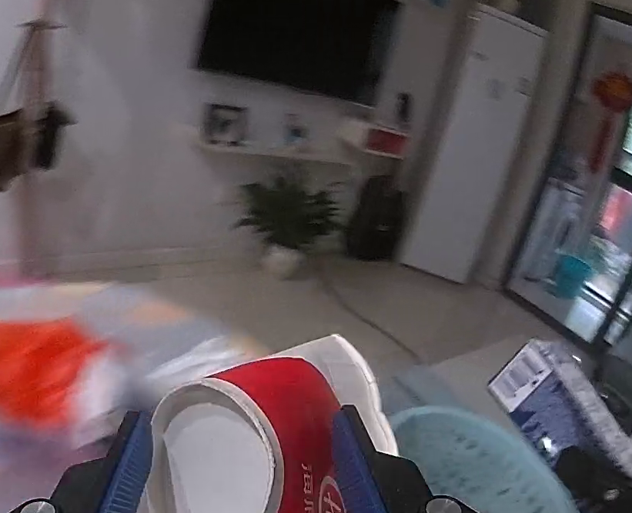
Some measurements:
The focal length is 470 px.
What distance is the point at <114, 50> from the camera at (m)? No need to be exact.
Looks like 1.5 metres.
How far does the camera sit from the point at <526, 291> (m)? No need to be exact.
About 3.3 metres.
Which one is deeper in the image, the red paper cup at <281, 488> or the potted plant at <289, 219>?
The potted plant is further.
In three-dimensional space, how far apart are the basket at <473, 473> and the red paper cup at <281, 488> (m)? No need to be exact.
It's about 0.6 metres.
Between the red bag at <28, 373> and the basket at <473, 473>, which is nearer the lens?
The red bag is closest.
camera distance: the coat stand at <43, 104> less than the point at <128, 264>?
Yep
